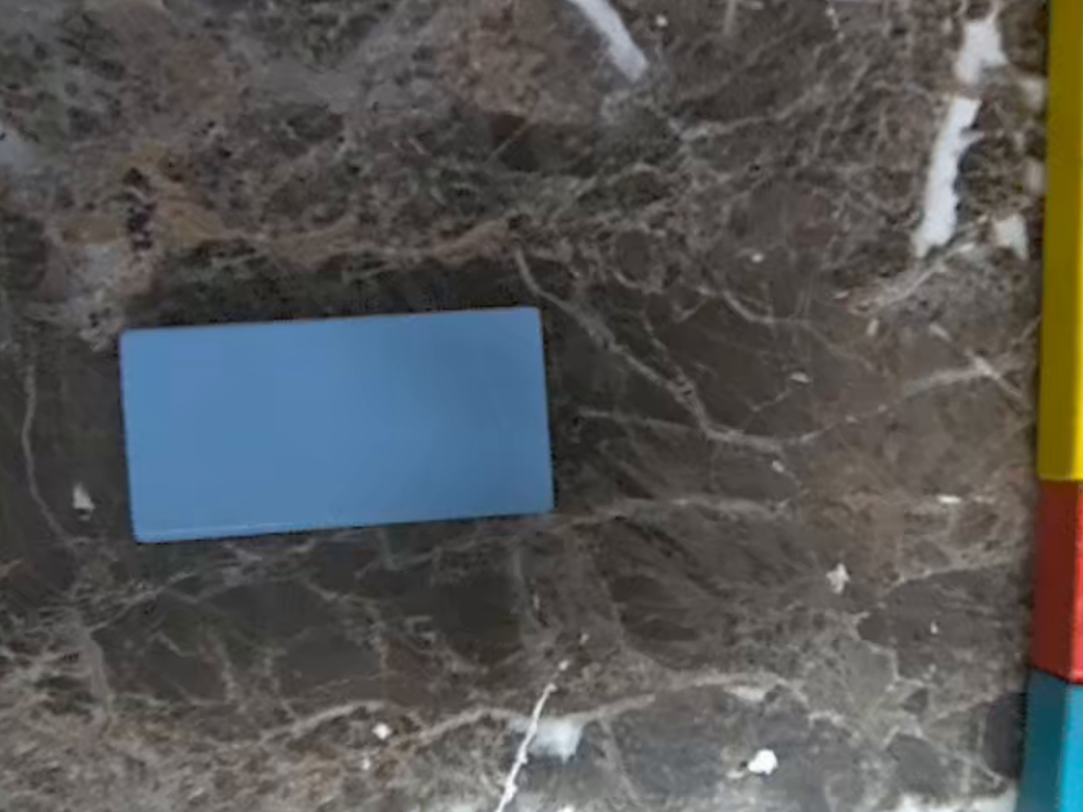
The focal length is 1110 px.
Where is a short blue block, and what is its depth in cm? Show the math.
Position in the image: (350, 422)
Edge pixels: (125, 438), (547, 410)
Apparent size = sqrt((547 - 125)^2 + (438 - 410)^2) = 423 px
Physical size ≈ 6.0 cm
Distance from the camera = focal length * physical size / apparent size = 1110 * 6.0 / 423 = 15.7 cm
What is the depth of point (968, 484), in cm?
18.6
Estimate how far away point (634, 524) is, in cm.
18.1
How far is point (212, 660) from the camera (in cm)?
17.4
